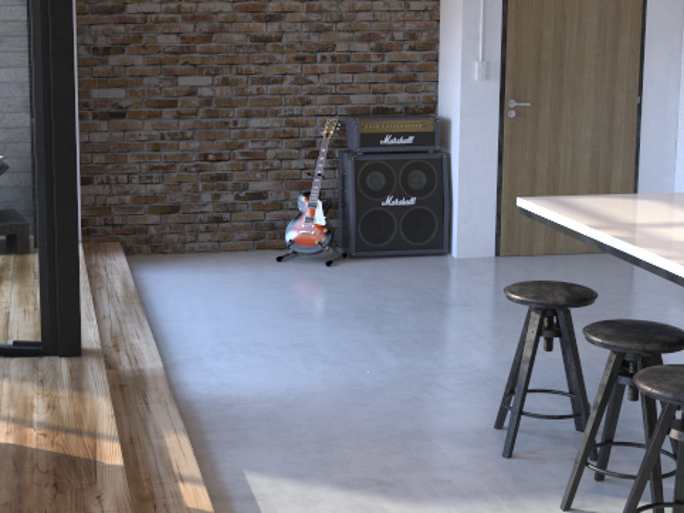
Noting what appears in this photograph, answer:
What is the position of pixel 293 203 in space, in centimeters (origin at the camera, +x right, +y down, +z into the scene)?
(-34, -37, 874)

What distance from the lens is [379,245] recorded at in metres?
8.56

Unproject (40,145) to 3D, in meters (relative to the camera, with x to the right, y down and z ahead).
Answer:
(-1.29, -0.48, 5.28)

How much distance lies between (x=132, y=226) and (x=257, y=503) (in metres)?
4.35

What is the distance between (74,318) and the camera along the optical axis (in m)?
5.41

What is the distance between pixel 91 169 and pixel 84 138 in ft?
0.71

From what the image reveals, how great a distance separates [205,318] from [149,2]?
96.9 inches

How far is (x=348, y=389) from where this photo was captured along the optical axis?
18.9 feet

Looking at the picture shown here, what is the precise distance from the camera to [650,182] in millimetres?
8832

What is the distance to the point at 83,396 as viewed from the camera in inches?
194

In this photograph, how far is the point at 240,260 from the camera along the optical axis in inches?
333

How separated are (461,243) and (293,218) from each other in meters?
1.15

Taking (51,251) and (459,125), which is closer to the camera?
(51,251)

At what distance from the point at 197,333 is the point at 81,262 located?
113cm

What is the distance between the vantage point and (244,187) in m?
8.63

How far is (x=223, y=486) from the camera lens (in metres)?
4.58

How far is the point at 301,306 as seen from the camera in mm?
7221

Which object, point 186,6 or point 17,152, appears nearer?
point 17,152

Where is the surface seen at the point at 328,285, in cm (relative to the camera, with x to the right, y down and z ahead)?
(-9, 18, 776)

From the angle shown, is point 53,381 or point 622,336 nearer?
point 622,336

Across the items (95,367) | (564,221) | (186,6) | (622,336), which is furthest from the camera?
(186,6)

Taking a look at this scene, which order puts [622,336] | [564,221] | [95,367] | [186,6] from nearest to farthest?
[622,336]
[564,221]
[95,367]
[186,6]

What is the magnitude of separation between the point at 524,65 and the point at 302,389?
356 cm
